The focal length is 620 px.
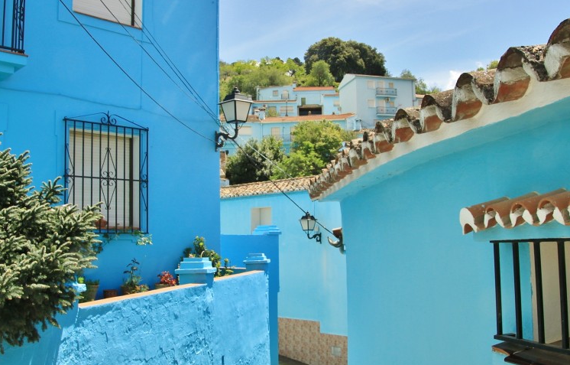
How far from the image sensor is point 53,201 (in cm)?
526

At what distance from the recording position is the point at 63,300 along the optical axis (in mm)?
4724

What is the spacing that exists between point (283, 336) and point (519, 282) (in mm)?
16394

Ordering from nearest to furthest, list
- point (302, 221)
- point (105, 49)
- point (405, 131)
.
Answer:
1. point (405, 131)
2. point (105, 49)
3. point (302, 221)

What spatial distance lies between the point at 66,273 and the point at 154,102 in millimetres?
4991

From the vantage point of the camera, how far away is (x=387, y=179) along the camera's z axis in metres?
6.13

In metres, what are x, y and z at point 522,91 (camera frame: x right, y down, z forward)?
(1.17, -0.45, 3.10)

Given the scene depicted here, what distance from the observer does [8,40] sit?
7.75 meters

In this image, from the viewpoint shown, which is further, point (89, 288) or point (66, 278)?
point (89, 288)

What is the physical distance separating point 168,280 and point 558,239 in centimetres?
630

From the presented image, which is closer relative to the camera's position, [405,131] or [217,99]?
[405,131]

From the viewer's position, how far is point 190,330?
24.6 feet

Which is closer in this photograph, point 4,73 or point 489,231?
point 489,231

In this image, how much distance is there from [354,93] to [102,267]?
55.1 metres

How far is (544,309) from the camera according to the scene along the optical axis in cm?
377

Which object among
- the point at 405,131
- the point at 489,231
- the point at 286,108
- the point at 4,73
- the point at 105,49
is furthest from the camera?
the point at 286,108

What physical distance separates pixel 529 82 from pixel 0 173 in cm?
389

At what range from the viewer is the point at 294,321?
1912cm

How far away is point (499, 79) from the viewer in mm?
3006

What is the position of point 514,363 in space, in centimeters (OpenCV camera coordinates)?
(133, 105, 364)

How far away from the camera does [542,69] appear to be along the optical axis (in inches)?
109

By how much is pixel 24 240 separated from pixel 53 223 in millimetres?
331

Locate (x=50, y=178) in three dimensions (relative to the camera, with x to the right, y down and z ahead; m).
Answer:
(-3.05, -0.05, 7.99)
